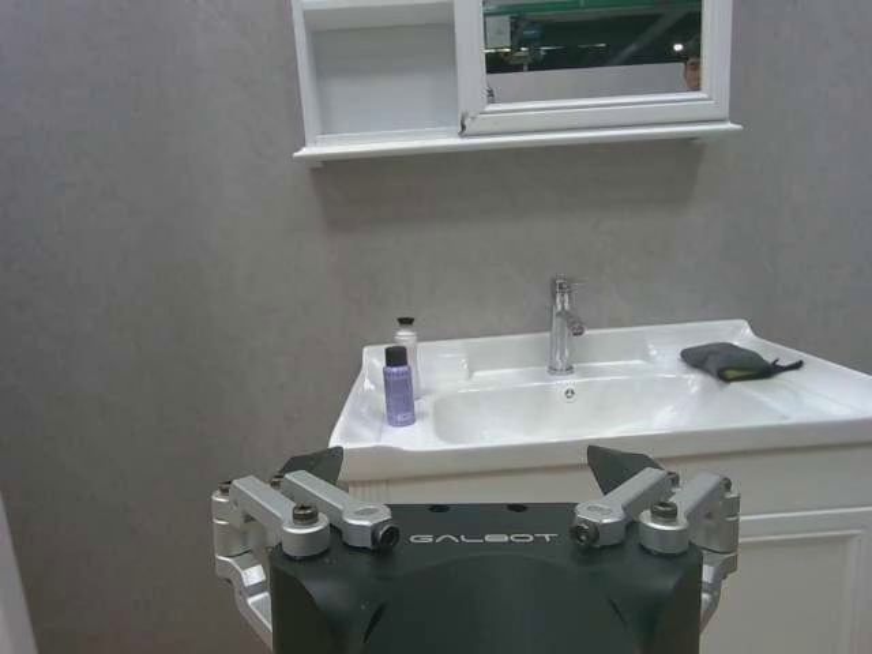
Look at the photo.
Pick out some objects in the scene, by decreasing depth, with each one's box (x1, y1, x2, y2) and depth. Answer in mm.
- silver faucet: [548, 275, 585, 375]; 995 mm
- white vanity cabinet: [290, 0, 740, 162]; 962 mm
- white sink: [331, 320, 872, 481]; 927 mm
- dark gray cloth: [681, 342, 804, 383]; 912 mm
- white bottle: [394, 317, 421, 399]; 899 mm
- purple bottle: [383, 346, 416, 426]; 791 mm
- white vanity cabinet: [350, 446, 872, 654]; 692 mm

